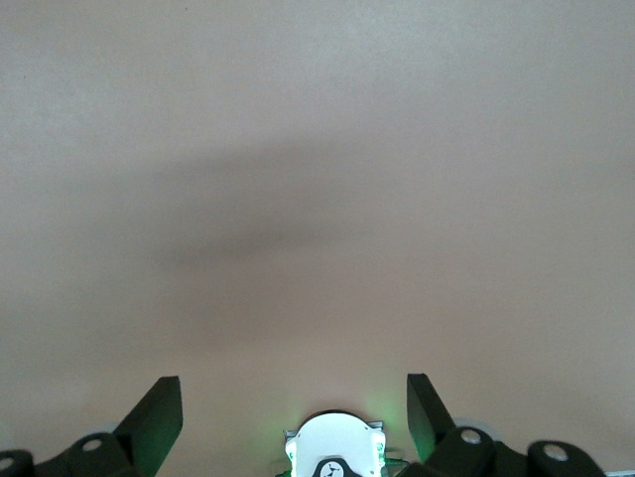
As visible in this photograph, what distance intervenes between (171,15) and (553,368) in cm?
80.1

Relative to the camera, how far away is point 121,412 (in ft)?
2.33

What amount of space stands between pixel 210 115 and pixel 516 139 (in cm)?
41.6

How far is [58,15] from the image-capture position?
47.0 cm

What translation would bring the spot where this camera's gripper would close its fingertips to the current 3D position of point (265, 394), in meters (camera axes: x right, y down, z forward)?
(-0.088, 0.217, 0.526)

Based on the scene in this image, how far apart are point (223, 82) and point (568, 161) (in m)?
0.48

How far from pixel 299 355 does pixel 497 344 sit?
1.109ft

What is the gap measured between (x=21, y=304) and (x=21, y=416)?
0.838ft

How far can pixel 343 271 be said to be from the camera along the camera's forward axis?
59.9cm

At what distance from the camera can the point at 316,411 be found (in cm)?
70.7

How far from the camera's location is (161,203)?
55.9 cm

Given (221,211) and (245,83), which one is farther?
(221,211)

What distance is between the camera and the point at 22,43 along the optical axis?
0.48m

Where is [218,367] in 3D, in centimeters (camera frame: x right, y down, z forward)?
(-17.6, 22.1, 66.7)

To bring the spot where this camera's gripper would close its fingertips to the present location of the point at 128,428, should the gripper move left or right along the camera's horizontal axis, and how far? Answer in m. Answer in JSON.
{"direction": "left", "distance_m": 0.047}

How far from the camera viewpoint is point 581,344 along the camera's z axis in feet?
2.12

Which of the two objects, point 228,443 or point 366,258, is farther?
point 228,443

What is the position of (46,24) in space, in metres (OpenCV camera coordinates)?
(-0.341, -0.268, 0.474)

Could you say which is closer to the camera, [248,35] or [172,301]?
[248,35]

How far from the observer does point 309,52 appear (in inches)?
19.06

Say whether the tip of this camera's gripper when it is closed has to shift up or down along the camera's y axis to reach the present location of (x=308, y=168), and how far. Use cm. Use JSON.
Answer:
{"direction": "up", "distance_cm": 16.0}

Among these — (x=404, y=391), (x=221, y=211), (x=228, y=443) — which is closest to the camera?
(x=221, y=211)

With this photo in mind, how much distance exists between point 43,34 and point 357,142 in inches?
16.57

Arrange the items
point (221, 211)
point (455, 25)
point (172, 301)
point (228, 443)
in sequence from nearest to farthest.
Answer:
point (455, 25) < point (221, 211) < point (172, 301) < point (228, 443)

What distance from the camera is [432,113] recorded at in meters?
0.51

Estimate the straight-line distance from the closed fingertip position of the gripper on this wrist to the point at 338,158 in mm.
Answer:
410

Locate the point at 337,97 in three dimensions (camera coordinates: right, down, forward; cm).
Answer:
(2.3, -18.7, 50.4)
